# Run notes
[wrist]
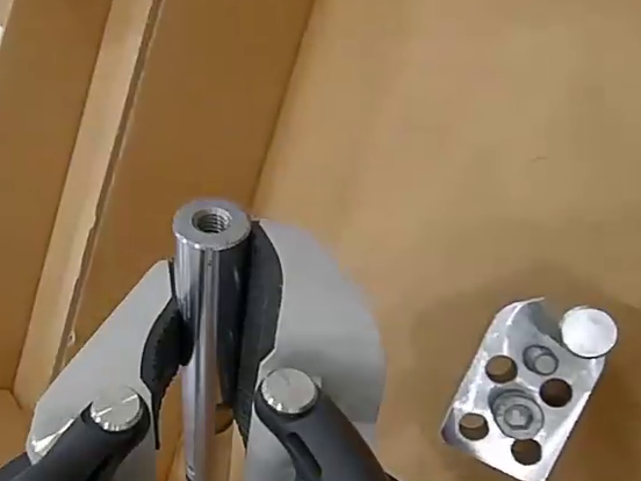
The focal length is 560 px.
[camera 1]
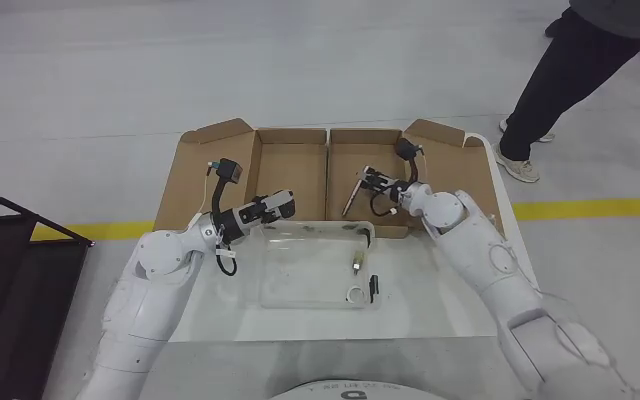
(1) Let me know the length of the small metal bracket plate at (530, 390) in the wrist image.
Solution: 1.6 inches
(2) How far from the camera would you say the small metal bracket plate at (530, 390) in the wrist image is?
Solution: 5.1 inches
